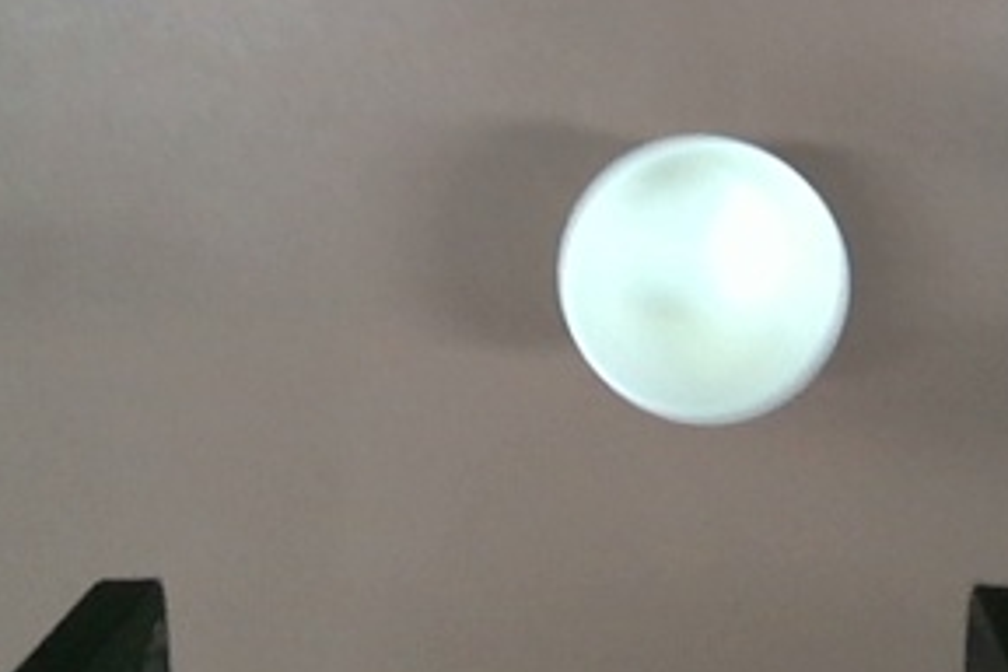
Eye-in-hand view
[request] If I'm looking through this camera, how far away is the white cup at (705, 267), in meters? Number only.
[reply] 0.377
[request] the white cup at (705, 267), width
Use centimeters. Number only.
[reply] 8.0
